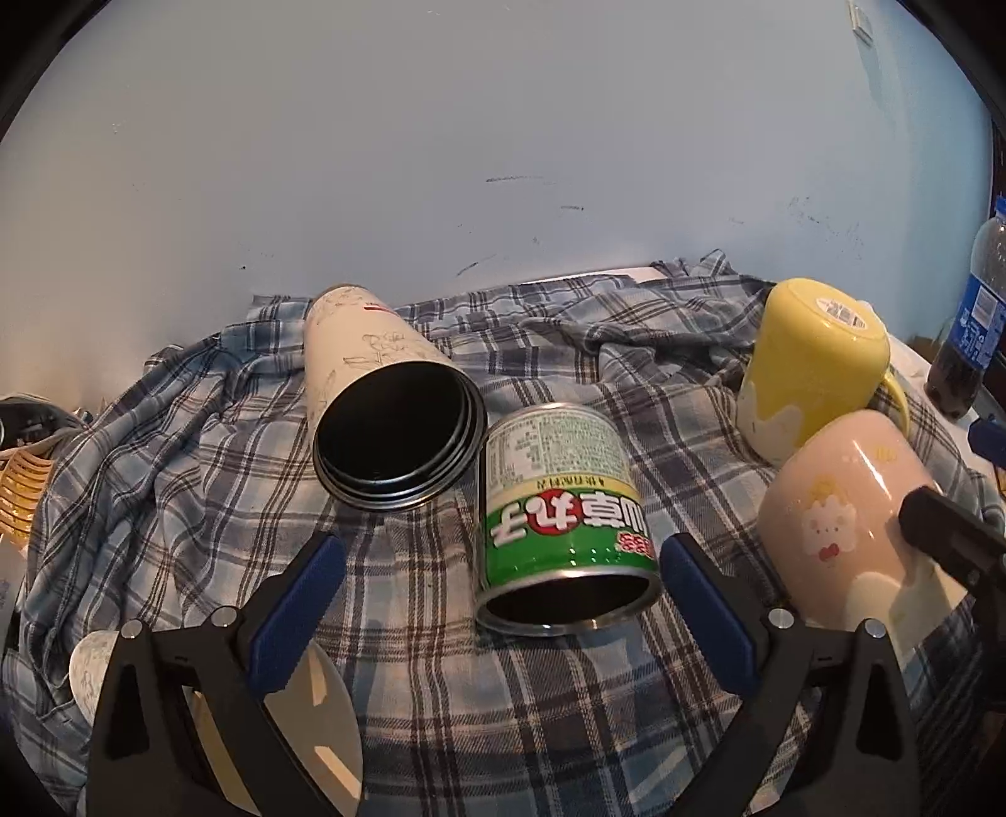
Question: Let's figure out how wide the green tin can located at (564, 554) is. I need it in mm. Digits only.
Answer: 54

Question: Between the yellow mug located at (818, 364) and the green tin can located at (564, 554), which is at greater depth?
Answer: yellow mug

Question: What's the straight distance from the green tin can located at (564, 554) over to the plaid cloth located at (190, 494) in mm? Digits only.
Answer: 244

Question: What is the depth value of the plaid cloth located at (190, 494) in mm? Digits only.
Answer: 193

